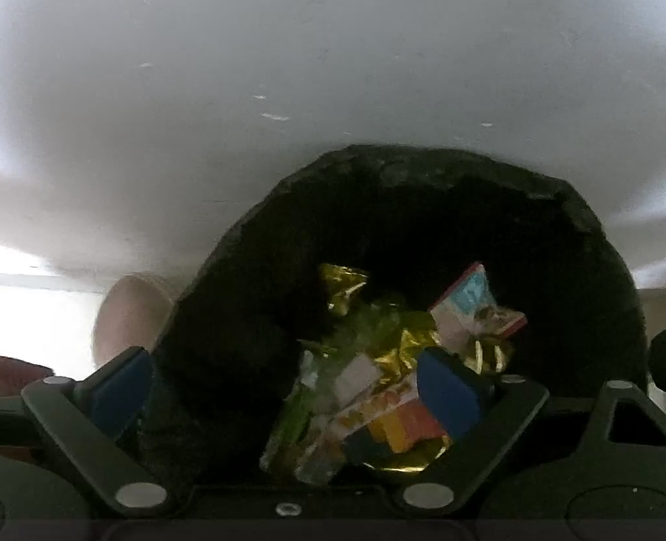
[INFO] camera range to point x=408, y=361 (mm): 333
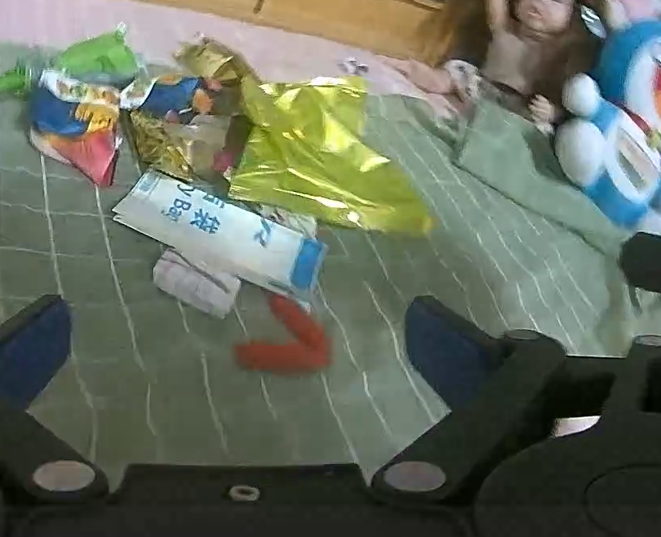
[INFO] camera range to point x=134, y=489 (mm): 61
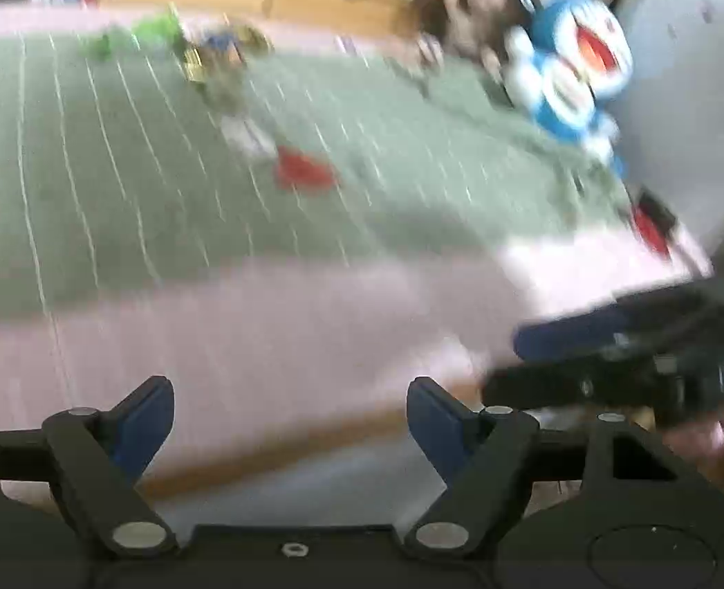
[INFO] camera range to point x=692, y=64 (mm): 603
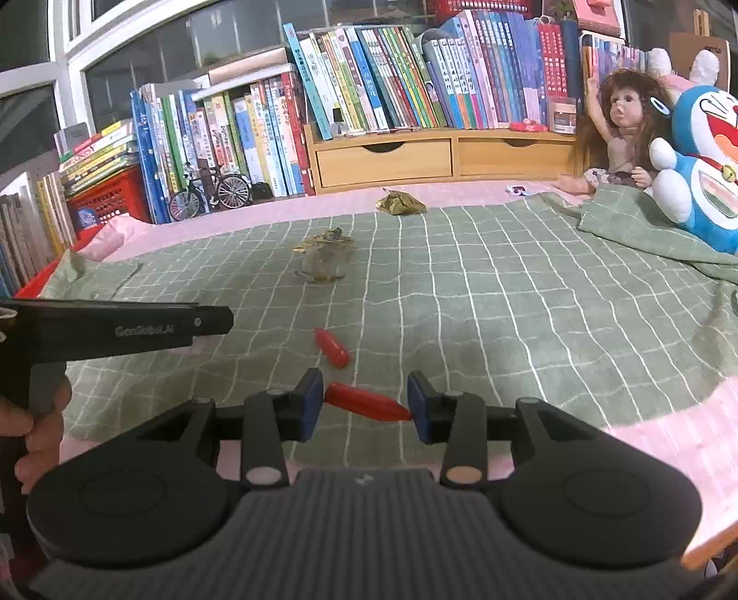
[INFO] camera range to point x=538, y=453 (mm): 59
